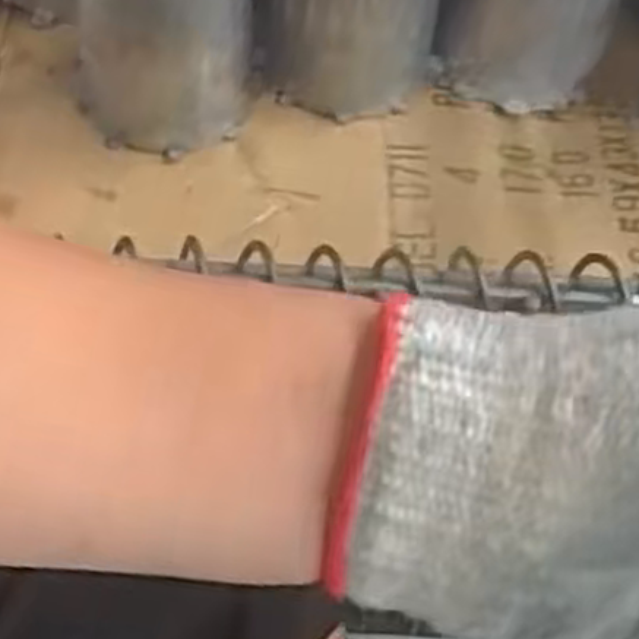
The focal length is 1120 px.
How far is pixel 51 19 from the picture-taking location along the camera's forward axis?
2.002ft

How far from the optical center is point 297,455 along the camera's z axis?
254 mm

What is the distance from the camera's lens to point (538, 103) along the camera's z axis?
0.586 meters

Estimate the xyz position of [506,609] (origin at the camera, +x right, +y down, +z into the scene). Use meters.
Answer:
(0.039, 0.061, 0.252)

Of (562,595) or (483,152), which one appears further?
(483,152)

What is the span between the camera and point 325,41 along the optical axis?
539mm

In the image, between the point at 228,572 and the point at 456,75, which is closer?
the point at 228,572

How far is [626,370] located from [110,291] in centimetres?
12.0

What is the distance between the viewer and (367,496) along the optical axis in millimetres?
250

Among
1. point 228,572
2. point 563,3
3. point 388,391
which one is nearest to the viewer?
point 388,391

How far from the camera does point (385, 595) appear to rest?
26.1 centimetres

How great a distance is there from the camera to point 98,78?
538 millimetres

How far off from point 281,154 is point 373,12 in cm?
9.1

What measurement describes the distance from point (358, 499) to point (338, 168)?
318 millimetres

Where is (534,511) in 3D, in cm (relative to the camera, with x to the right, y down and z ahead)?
(4.3, 3.8, 23.7)

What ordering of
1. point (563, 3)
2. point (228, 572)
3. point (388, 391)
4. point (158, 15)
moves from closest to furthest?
point (388, 391) < point (228, 572) < point (158, 15) < point (563, 3)

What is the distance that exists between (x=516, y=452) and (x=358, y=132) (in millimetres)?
356

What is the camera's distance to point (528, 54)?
1.877 feet

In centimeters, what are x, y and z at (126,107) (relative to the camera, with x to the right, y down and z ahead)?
(-9.7, -10.6, 54.9)

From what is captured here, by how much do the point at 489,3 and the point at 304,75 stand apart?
98 millimetres

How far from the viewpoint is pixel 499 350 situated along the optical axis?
0.802ft

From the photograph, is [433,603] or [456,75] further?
[456,75]

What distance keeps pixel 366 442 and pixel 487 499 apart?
28 mm
